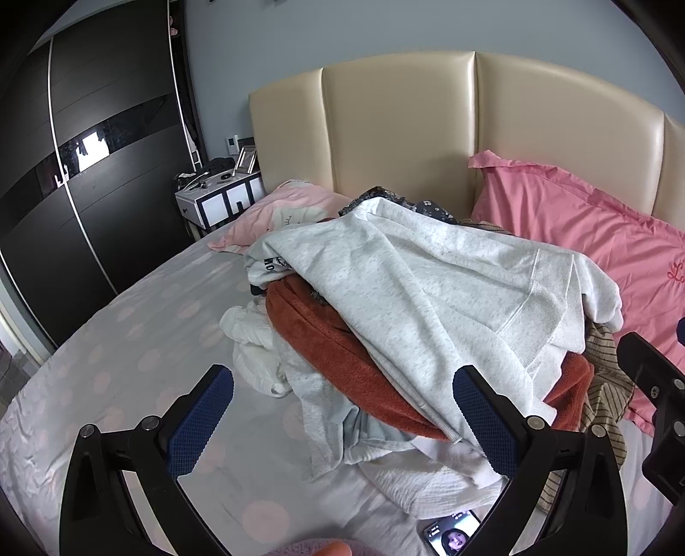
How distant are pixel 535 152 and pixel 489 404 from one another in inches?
23.09

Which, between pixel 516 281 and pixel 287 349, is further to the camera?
pixel 287 349

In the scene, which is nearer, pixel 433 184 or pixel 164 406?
pixel 164 406

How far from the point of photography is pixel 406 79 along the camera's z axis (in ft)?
1.591

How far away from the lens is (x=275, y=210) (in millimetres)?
782

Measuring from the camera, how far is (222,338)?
1.760 ft

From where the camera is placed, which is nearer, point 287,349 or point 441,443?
point 441,443

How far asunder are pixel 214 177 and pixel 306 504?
1464 mm

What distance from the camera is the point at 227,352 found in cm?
50.5

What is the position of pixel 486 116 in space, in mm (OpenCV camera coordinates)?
(326, -394, 433)

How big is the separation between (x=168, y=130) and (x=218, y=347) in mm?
1631

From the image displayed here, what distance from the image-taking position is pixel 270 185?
1.100 m

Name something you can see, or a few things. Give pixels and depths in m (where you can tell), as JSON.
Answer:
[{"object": "lit phone", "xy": [454, 535]}, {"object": "beige striped garment", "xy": [608, 381]}, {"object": "dotted sheet", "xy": [129, 342], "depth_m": 0.544}, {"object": "rust-red fleece garment", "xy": [326, 342], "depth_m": 0.358}, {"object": "cream headboard", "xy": [407, 128], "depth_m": 0.575}, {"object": "paler pillow", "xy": [283, 209], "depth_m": 0.783}]

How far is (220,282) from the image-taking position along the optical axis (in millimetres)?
699

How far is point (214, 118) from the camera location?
4.111ft

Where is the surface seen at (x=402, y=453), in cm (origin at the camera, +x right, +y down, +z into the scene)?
(8.3, 22.5, 31.0)

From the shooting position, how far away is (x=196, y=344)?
20.81 inches

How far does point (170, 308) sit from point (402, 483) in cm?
70.5
